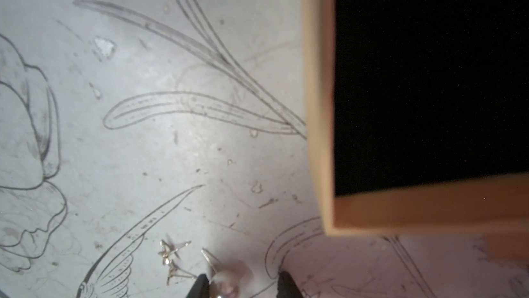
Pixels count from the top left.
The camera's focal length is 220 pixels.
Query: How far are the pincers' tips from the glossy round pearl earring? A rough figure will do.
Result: It measures 0.01 m.
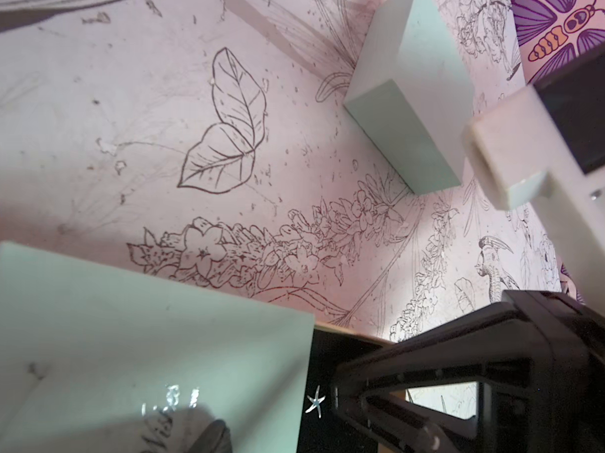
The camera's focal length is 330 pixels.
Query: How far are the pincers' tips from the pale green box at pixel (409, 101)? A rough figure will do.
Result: It measures 0.17 m.
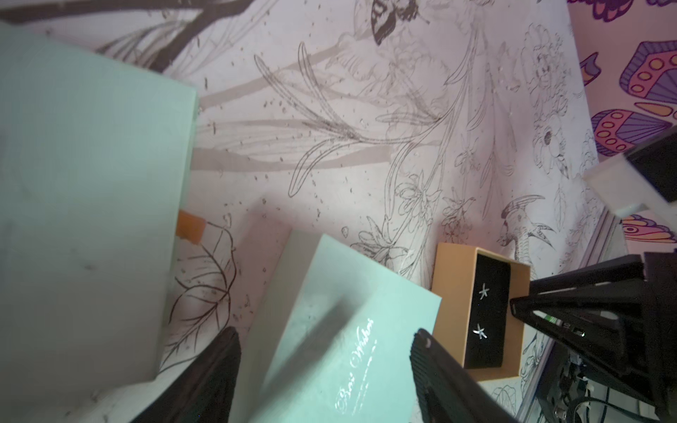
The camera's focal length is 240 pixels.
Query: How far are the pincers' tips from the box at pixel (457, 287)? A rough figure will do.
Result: It measures 0.13 m.
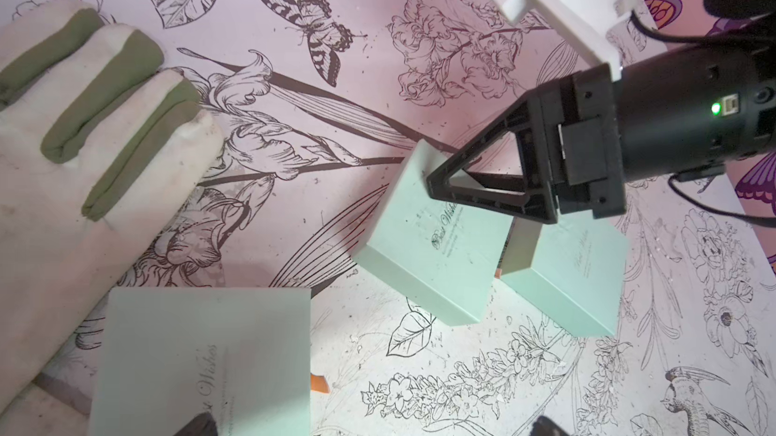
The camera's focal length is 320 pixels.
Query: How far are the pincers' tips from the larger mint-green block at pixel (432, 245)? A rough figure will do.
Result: It measures 0.13 m.
